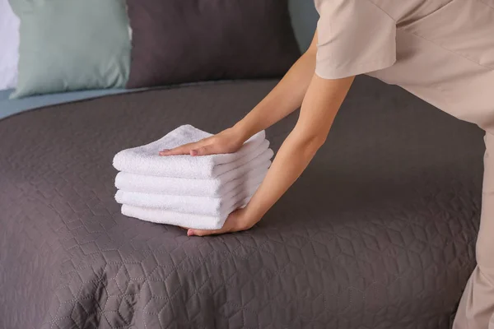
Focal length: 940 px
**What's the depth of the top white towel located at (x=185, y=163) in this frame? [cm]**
Depth: 197.0 centimeters.

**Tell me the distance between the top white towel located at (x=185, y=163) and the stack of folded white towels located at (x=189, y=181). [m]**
Estimated: 0.039 meters.

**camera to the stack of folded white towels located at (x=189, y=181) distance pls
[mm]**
Looks like 1974 millimeters.

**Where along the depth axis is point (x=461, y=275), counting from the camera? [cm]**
I'd estimate 212.3 centimeters.

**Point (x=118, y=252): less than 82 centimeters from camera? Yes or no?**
No

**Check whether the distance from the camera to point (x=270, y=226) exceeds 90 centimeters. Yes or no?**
Yes

